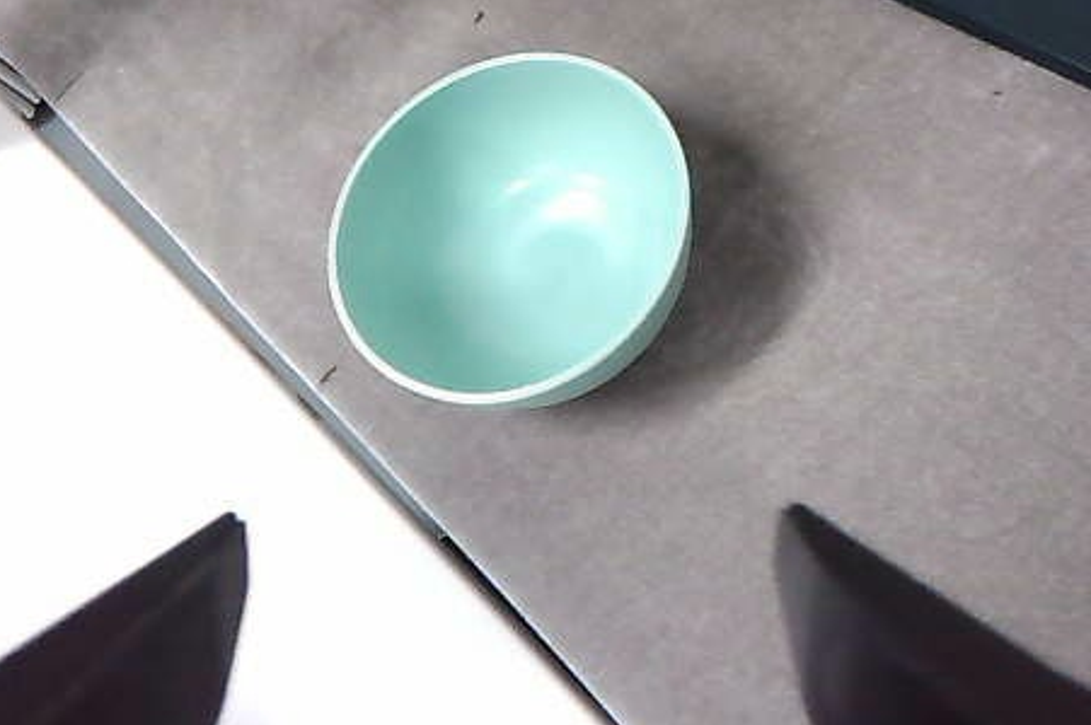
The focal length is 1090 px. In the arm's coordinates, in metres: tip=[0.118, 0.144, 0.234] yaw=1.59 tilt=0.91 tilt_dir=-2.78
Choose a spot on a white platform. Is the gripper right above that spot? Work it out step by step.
White platform: pixel (32, 501)
Spot straight below the gripper: (816, 719)
Offset right in the picture ≈ -0.290 m
Offset up in the picture ≈ 0.087 m
Picture right, in the arm's axes = (cos(yaw), sin(yaw)) = (cos(1.59), sin(1.59)) = (-0.019, 1.000)
Picture up, in the arm's axes = (-sin(yaw), cos(yaw)) = (-1.000, -0.019)
Move = offset right * picture right + offset up * picture up = -0.290 * (-0.019, 1.000) + 0.087 * (-1.000, -0.019) = (-0.081, -0.292) m
New position = tip + move = (0.118, 0.144) + (-0.081, -0.292) = (0.037, -0.148) m
Length of the move = sqrt((-0.081)^2 + (-0.292)^2) = 0.303 m
Lined up (within 0.02 m)? 0.303 >= 0.02, so no
